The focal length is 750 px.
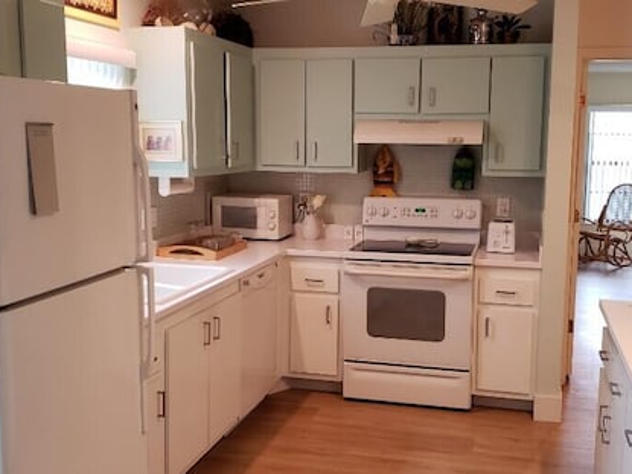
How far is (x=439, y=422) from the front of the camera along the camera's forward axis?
13.3 feet

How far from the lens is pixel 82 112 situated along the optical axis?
2029mm

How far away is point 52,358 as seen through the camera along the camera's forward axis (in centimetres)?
193

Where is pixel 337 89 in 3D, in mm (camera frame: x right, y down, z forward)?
(126, -868, 4412)

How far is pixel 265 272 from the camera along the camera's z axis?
407 centimetres

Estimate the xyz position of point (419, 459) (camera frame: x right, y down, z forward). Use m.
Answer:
(0.50, 1.07, 3.60)

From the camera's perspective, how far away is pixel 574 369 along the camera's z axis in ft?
16.2

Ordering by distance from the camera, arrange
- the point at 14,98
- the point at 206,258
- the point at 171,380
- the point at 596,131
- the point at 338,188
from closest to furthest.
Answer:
the point at 14,98 < the point at 171,380 < the point at 206,258 < the point at 338,188 < the point at 596,131

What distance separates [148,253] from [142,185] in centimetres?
21

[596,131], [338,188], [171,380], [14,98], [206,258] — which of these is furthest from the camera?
[596,131]

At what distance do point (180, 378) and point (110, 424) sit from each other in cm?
85

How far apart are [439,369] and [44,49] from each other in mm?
2650

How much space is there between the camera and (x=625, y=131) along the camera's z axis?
31.3 feet

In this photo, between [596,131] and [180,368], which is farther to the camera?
[596,131]

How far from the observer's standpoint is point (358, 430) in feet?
13.0

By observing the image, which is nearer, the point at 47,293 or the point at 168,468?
the point at 47,293

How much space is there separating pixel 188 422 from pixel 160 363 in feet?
1.28

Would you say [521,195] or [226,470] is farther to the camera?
[521,195]

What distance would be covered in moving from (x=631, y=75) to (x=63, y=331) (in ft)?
29.3

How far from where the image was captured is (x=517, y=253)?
13.9 ft

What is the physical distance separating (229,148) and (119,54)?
0.89 m

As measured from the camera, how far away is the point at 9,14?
7.73ft

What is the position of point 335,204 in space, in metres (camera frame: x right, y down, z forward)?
(0.13, -0.21, 4.90)
